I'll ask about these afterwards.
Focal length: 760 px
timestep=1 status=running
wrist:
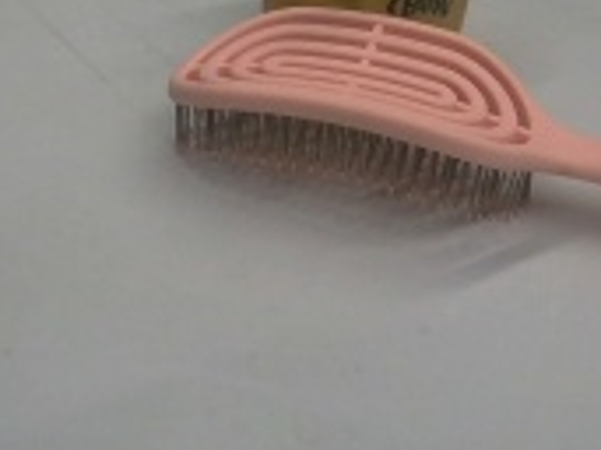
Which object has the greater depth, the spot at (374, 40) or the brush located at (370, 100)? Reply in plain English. My answer is the spot at (374, 40).
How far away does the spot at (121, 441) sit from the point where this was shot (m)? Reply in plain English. 0.160 meters, roughly.
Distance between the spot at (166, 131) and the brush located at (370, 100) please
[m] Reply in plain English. 0.079 meters
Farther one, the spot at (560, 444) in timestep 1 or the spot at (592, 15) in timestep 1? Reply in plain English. I think the spot at (592, 15) in timestep 1.
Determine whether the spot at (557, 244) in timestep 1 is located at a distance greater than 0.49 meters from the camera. no
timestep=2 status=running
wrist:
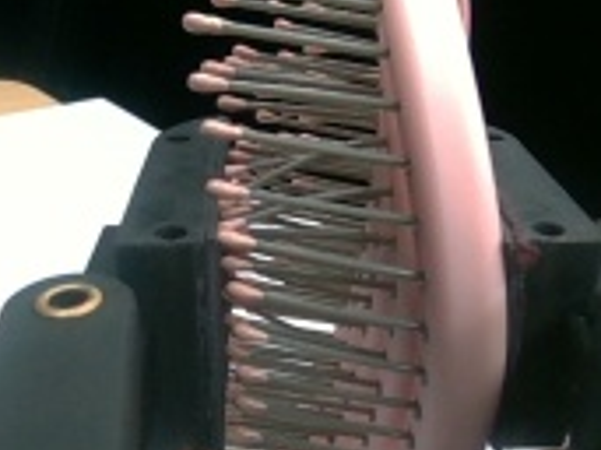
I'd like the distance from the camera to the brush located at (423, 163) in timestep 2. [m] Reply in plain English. Maybe 0.084 meters.
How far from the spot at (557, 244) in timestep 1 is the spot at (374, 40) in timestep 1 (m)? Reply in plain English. roughly 0.089 meters
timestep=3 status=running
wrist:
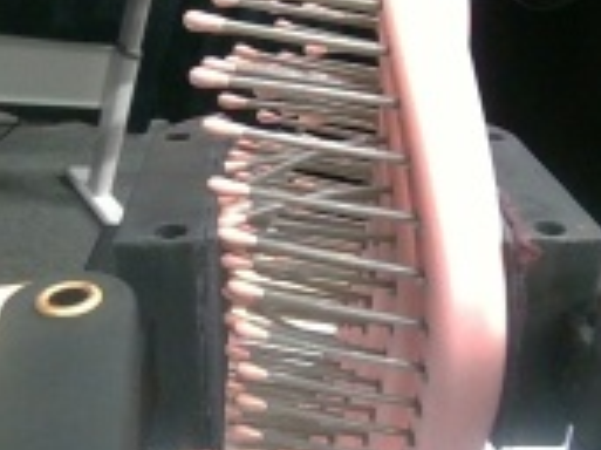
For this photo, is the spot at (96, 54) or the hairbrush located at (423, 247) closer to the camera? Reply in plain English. The hairbrush located at (423, 247) is nearer the lens.
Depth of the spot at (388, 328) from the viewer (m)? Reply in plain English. That's 0.089 meters.
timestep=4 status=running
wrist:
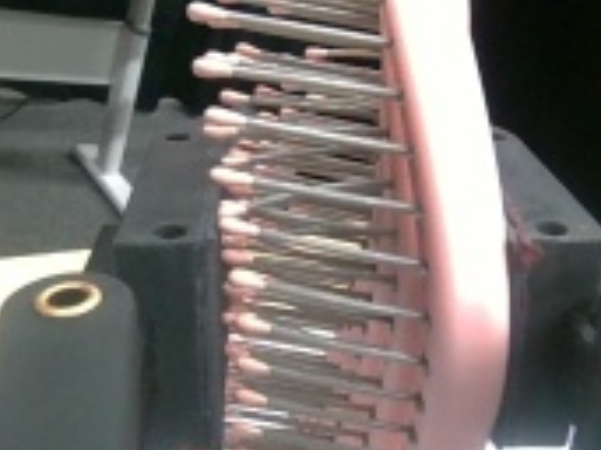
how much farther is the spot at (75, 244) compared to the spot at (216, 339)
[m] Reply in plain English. Close to 1.510 meters.
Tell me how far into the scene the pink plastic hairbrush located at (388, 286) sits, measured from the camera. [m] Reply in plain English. Approximately 0.090 meters.
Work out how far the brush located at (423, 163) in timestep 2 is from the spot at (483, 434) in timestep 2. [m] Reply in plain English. 0.031 meters or so.
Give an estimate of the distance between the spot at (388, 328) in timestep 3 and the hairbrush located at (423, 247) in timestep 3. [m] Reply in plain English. Just about 0.011 meters.
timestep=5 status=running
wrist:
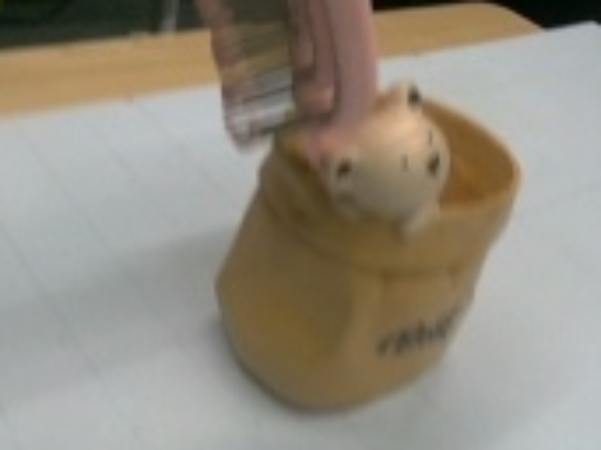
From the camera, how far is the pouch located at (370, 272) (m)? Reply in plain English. Roughly 0.206 meters from the viewpoint.
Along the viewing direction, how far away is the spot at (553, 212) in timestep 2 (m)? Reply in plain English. Looks like 0.089 meters.
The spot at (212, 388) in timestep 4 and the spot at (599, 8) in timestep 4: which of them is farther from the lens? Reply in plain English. I think the spot at (599, 8) in timestep 4.
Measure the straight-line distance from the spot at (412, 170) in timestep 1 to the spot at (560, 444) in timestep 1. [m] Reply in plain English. approx 0.105 meters
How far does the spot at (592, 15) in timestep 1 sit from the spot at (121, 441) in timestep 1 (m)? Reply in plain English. approx 0.330 meters
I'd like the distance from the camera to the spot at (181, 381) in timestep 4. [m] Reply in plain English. 0.086 meters, roughly.
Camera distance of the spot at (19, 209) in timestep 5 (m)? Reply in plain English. Around 0.289 meters.
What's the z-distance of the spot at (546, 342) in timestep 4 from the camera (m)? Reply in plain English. Estimated at 0.087 meters.
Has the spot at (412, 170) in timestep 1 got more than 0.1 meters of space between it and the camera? yes
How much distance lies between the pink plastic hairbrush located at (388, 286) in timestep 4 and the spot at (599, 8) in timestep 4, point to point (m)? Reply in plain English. It comes to 1.337 meters.
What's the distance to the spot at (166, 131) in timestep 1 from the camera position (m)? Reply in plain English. Roughly 0.263 meters from the viewpoint.
